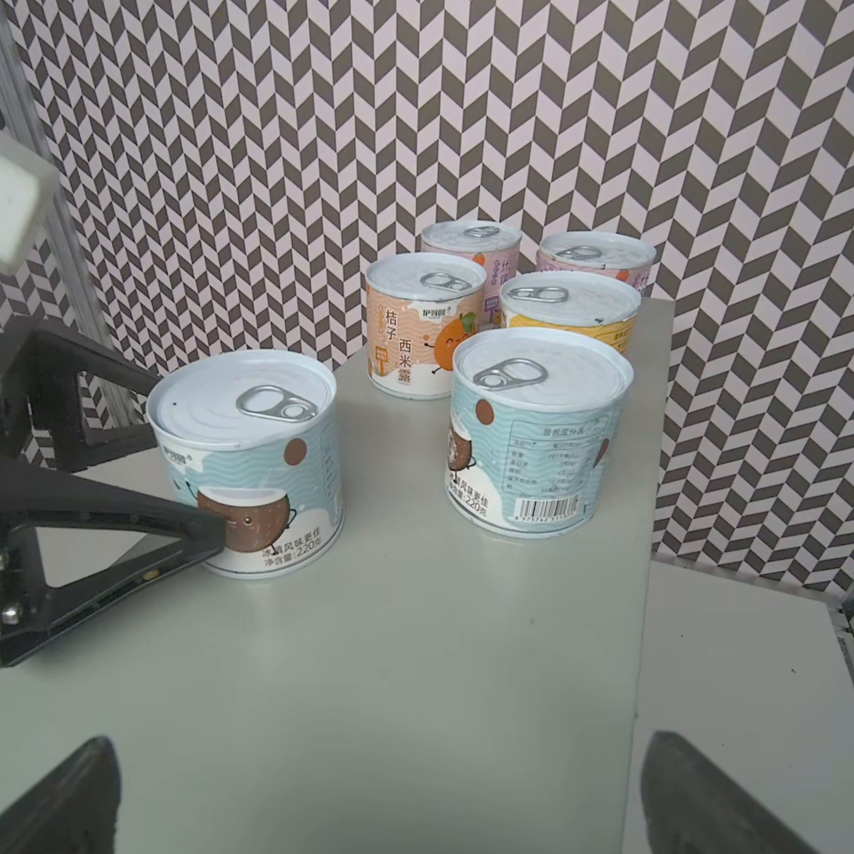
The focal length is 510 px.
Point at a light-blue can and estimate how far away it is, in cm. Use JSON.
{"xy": [539, 381], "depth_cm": 20.9}
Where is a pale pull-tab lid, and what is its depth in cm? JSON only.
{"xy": [267, 400], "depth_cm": 20.9}
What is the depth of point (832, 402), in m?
0.544
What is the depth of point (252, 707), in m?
0.172
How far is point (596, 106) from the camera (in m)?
0.492
